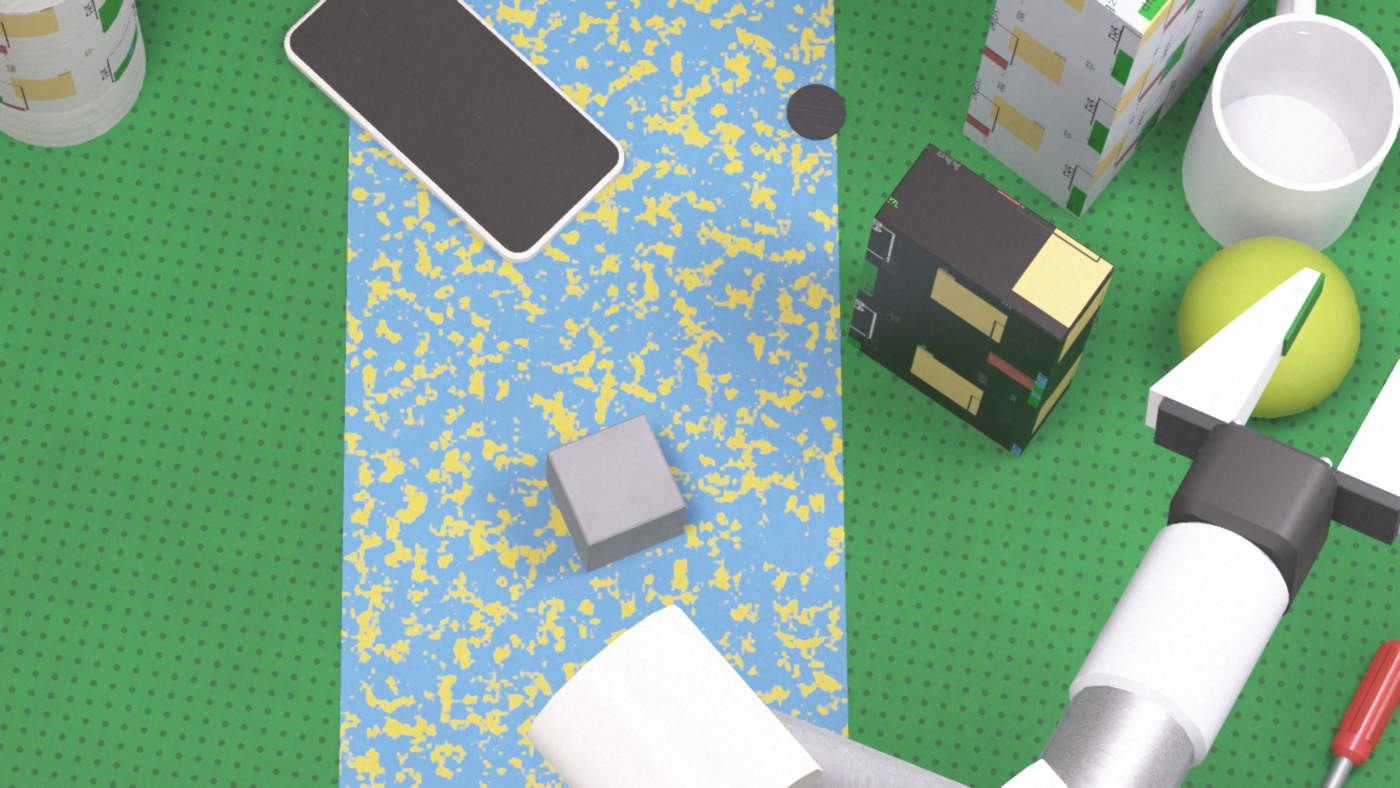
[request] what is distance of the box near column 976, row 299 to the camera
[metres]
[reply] 1.73
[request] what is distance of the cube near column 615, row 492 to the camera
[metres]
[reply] 1.80
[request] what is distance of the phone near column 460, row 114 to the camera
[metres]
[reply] 1.89
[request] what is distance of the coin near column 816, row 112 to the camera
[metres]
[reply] 1.90
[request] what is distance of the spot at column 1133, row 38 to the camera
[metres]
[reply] 1.70
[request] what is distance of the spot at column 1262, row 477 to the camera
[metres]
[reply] 1.53
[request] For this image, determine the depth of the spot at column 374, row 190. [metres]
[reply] 1.88
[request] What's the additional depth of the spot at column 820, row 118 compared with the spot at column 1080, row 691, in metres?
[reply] 0.40
